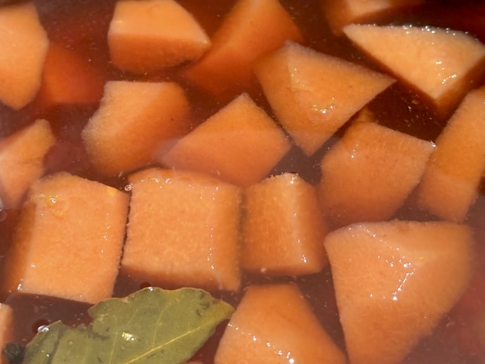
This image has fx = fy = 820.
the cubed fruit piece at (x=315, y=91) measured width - 1.2 inches
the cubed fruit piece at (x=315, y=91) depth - 7.6 inches
